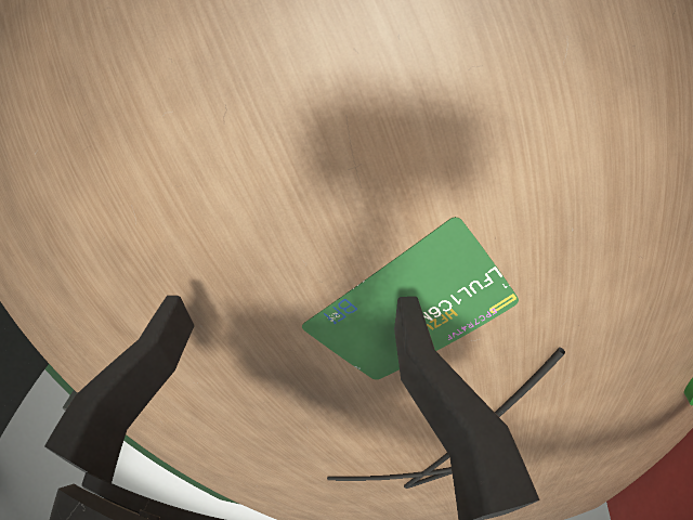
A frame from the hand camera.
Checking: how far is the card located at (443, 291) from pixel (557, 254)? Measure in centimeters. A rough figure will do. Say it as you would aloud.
five centimetres
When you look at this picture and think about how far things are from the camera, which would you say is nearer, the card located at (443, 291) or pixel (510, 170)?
pixel (510, 170)
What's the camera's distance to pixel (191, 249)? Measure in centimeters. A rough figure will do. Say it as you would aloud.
twelve centimetres
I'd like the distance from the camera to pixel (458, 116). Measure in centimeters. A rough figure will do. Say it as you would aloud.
eight centimetres
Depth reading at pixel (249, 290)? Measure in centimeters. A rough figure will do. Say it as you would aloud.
thirteen centimetres
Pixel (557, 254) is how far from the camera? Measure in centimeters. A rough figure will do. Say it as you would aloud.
eleven centimetres
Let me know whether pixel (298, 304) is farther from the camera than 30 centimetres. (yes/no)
no
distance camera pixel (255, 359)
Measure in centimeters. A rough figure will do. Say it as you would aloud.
sixteen centimetres
